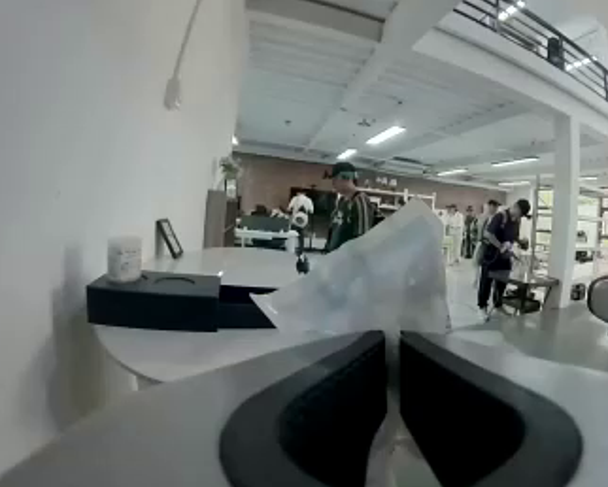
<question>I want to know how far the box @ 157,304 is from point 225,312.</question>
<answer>4.8 in</answer>
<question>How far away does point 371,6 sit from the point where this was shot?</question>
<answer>67.8 in</answer>
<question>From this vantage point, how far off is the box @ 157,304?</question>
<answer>20.5 in</answer>
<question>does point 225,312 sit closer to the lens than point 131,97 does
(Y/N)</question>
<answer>Y</answer>
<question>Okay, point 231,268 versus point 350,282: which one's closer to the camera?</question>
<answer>Point 350,282</answer>
